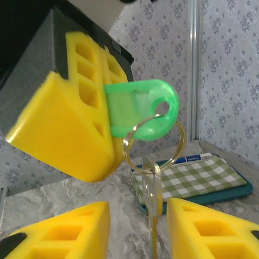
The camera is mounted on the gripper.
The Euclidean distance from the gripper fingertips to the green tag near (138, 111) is 4.5 centimeters.
